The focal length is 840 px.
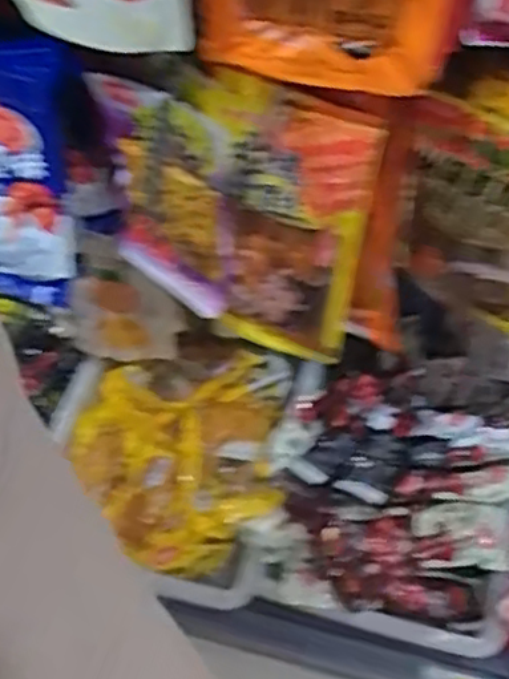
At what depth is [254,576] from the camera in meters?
1.053

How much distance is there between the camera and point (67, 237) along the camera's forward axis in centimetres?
82.6

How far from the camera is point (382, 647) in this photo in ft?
3.717

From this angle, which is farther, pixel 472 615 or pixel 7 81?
pixel 472 615

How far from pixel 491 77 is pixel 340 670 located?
2.720 ft

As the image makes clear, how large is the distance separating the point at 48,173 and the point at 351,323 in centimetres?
32.4

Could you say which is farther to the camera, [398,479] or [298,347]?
[398,479]

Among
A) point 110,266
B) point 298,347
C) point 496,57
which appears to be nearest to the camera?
point 496,57

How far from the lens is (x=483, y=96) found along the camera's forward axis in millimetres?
654

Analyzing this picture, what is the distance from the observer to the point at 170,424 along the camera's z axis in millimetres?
1148

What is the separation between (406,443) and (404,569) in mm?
161

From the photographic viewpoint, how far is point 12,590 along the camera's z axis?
11.21 inches

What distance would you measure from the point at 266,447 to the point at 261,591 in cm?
16.8

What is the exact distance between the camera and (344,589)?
1043 millimetres

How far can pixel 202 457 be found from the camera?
1142 millimetres

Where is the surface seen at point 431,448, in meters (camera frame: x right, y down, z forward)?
(0.232, 0.141, 1.119)

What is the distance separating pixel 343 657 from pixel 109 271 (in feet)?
1.926

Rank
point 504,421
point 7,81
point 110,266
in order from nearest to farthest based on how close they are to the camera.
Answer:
point 7,81
point 110,266
point 504,421

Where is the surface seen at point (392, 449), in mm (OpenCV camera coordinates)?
(183, 144, 1131)

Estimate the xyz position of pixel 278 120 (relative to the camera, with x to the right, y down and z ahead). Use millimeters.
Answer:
(19, -177, 666)

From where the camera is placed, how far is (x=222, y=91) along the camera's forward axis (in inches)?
27.04

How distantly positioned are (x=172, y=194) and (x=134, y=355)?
43.9 centimetres

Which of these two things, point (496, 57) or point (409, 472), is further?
point (409, 472)
